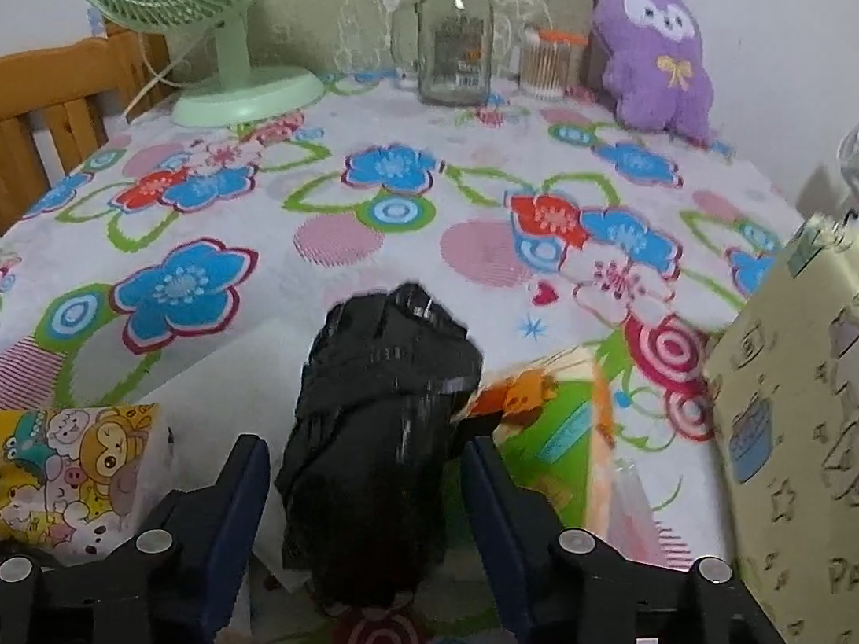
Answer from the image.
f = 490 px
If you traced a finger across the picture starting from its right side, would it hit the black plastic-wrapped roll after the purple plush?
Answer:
yes
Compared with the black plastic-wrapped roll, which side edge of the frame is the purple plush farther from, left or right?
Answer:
left
